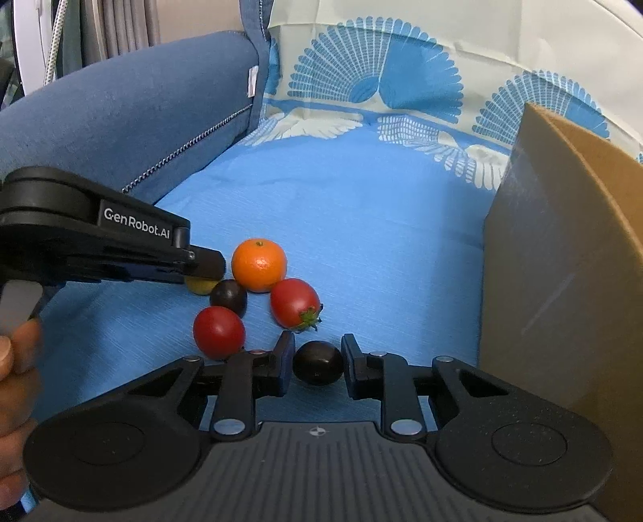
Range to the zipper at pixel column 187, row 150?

About 32.0 cm.

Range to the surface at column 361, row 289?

About 21.6 cm.

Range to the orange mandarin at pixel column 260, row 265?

About 19.3 cm.

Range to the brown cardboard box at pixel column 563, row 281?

About 10.1 cm.

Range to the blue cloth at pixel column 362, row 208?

About 27.8 cm.

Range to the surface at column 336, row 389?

About 16.4 cm.

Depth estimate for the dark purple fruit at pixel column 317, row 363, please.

About 12.7 cm.

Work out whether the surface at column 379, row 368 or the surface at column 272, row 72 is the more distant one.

The surface at column 272, row 72.

